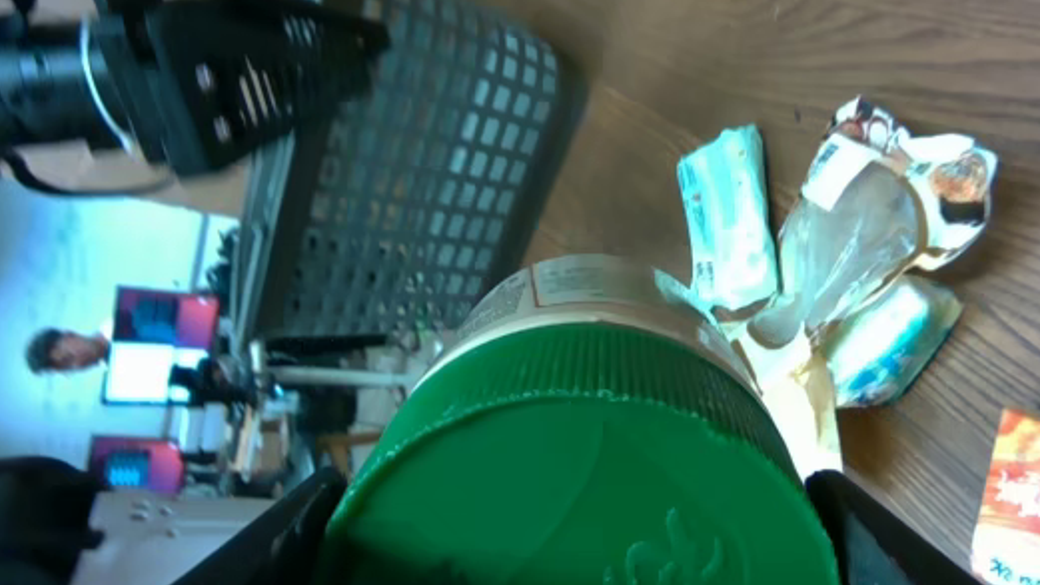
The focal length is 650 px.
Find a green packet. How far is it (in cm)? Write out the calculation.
Location: (879, 348)
Opposite edges: (837, 392), (943, 286)
Size in pixels = sqrt((943 - 837)**2 + (392 - 286)**2) = 150 px
Actual size ~ 7.3 cm
Depth = focal length * actual size / size in pixels = 650 * 7.3 / 150 = 31.6 cm
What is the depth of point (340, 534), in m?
0.07
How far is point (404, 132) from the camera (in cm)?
60.2
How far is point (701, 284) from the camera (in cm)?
46.4
